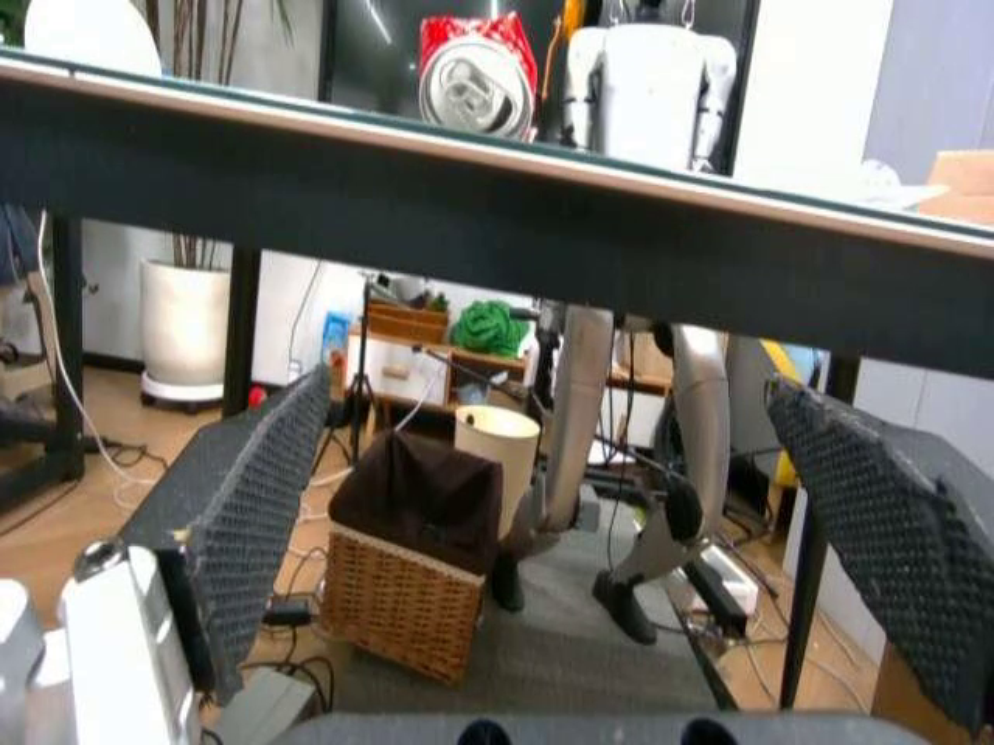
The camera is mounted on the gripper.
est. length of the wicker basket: 0.29 m.
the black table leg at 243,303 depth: 0.91 m.
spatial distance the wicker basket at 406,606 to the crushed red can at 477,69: 0.87 m.
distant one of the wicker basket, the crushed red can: The wicker basket.
